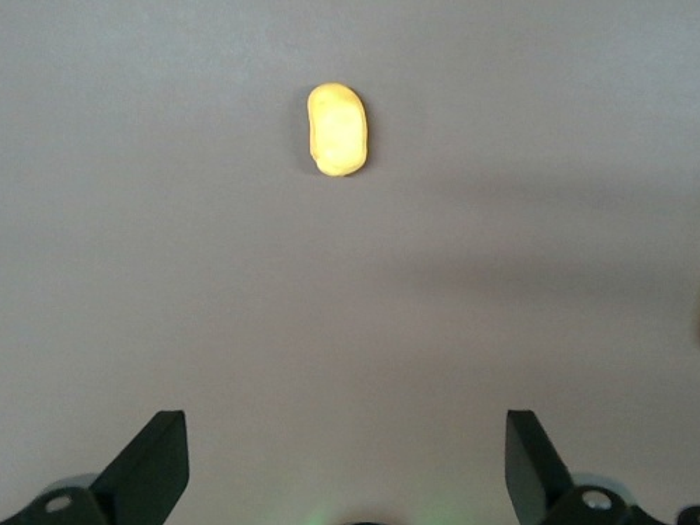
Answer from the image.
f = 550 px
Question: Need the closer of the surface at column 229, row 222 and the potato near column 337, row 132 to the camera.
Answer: the potato near column 337, row 132

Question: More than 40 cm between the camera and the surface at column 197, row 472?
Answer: yes

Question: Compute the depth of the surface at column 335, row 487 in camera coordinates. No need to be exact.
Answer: 27 in

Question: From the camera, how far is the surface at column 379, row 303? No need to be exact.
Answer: 24 in

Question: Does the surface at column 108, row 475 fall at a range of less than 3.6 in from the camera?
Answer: no

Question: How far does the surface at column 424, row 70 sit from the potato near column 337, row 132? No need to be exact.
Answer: 5 in

